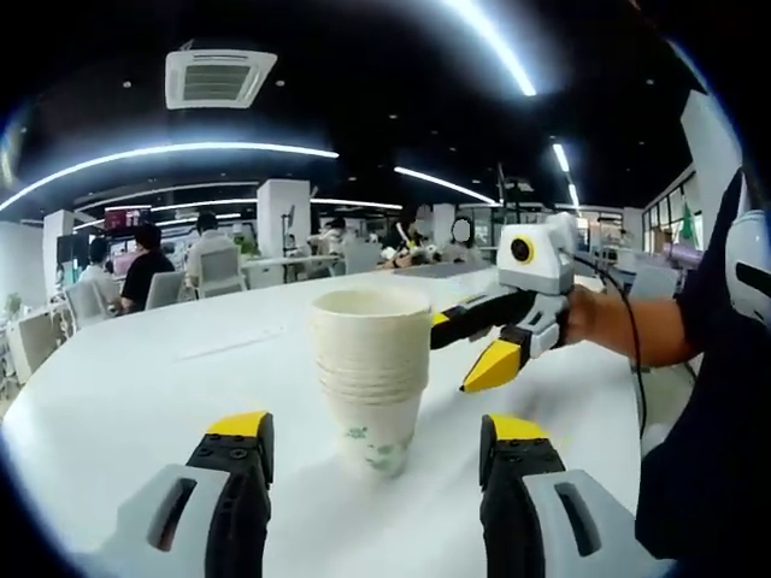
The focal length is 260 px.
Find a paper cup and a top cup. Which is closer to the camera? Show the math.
Paper cup: at (376, 432), depth ≈ 14.0 cm
Top cup: at (370, 331), depth ≈ 11.3 cm
Depths: 11.3 < 14.0
Answer: top cup
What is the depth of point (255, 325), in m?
0.525
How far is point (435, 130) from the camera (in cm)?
312.1
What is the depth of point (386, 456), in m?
0.149
